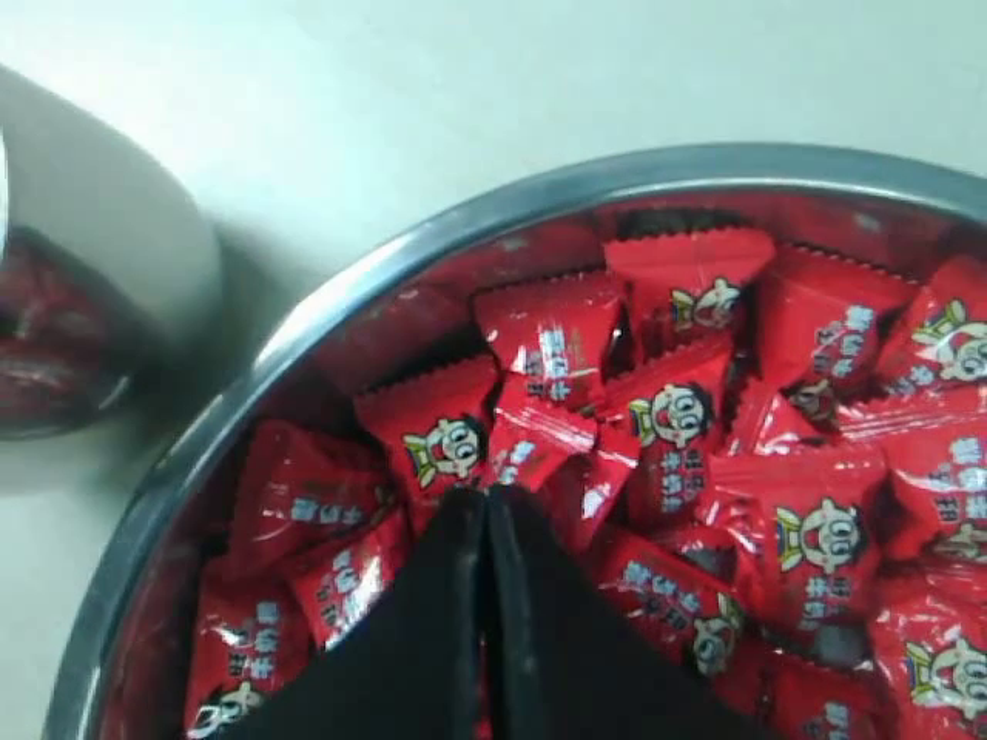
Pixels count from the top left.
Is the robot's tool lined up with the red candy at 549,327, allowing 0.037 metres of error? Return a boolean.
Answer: true
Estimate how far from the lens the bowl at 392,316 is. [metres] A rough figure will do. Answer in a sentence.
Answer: Looking through the camera, the bowl at 392,316 is about 0.14 metres away.
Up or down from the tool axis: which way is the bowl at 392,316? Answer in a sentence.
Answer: For pointing at the bowl at 392,316, the required vertical shift in the gripper's frame is up.
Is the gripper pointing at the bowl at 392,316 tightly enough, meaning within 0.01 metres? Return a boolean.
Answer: false
